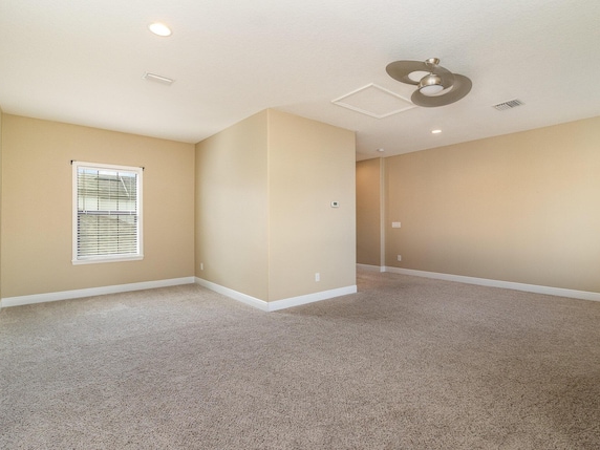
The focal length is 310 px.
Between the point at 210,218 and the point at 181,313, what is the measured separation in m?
1.92

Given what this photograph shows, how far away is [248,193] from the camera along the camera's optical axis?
14.7 feet

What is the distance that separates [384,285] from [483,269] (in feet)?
6.04

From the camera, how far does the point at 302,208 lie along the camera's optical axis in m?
4.44

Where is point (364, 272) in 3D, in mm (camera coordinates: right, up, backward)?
(1490, -1087, -7062)

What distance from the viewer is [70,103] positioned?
13.1ft

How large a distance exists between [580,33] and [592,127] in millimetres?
2846

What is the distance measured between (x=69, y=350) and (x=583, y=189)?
6.73 metres

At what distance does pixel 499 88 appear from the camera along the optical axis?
11.1 feet

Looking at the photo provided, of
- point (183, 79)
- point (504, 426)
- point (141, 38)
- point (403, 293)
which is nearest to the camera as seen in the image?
point (504, 426)

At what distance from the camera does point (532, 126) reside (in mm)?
4770

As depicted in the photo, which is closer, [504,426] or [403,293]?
[504,426]

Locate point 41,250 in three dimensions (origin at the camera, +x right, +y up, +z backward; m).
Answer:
(-3.81, -0.37, -4.67)

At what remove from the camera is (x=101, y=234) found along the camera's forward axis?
522 cm

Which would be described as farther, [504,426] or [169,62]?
[169,62]

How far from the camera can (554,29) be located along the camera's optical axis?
2.33 m

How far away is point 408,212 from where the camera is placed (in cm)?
673

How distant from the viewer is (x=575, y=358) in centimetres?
258

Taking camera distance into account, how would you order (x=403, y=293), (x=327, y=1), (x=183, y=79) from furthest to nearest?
1. (x=403, y=293)
2. (x=183, y=79)
3. (x=327, y=1)

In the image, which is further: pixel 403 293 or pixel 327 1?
pixel 403 293

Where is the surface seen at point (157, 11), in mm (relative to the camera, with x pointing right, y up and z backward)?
(-993, 1499, -2191)

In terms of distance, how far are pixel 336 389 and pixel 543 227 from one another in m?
4.68

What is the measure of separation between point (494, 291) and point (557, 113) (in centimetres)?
281
